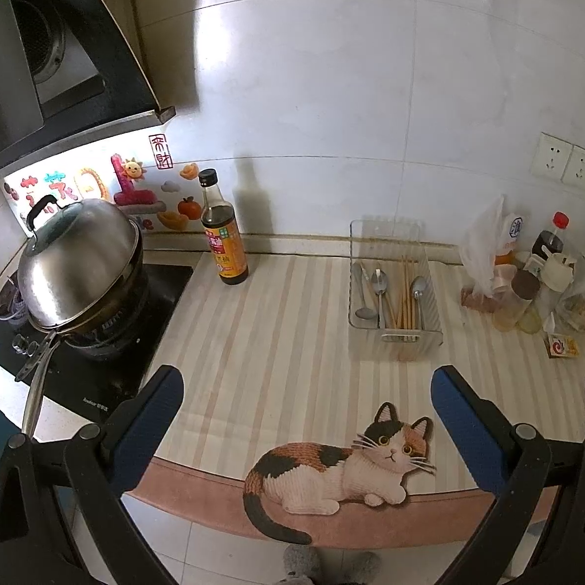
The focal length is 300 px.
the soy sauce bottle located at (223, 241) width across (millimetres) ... 59
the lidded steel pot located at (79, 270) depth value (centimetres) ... 38.7
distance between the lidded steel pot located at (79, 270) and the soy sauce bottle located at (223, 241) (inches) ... 10.3
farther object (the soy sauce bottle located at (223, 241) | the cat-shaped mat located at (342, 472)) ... soy sauce bottle
